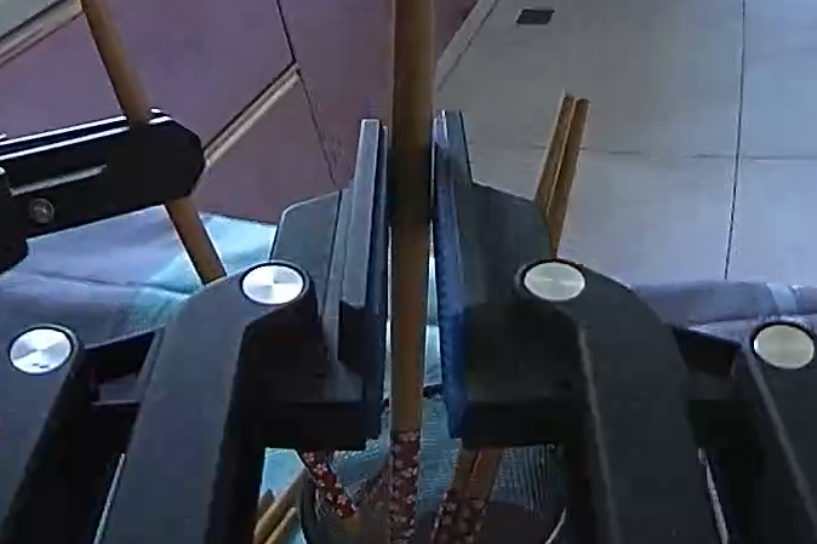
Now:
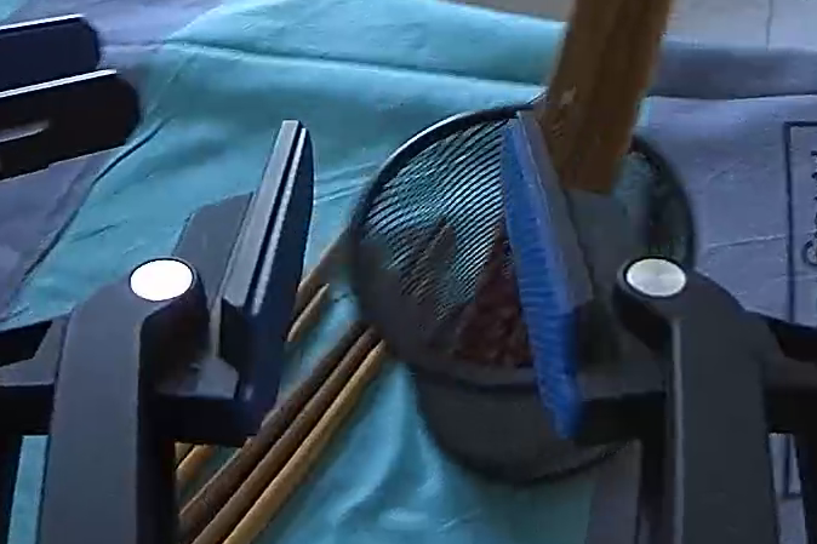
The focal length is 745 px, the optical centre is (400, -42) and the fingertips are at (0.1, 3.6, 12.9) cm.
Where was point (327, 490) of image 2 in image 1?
out of view
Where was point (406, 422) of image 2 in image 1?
out of view
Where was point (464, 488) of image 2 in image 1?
out of view
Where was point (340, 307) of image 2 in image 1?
[298, 538]
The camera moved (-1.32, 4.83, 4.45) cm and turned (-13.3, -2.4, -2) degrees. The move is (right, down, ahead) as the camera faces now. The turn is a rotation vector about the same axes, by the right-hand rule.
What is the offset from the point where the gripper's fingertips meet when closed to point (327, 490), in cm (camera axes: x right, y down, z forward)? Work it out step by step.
Match in image 1: out of view, so can't triangulate
Depth by eye: about 19.8 cm
Right of the camera: about -2.4 cm
Down from the camera: about 17.5 cm
From the fingertips = (right, down, depth) - fingertips = (-2.4, 17.5, 19.8) - (0.1, 3.6, 12.9) = (-2.5, 13.9, 6.9) cm
Is that point where the fingertips would close? no
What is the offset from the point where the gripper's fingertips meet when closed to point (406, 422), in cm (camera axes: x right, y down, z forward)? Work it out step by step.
Match in image 1: out of view, so can't triangulate
Depth by eye: about 21.6 cm
Right of the camera: about 0.2 cm
Down from the camera: about 15.7 cm
From the fingertips = (right, down, depth) - fingertips = (0.2, 15.7, 21.6) - (0.1, 3.6, 12.9) = (0.1, 12.1, 8.7) cm
Is that point where the fingertips would close? no
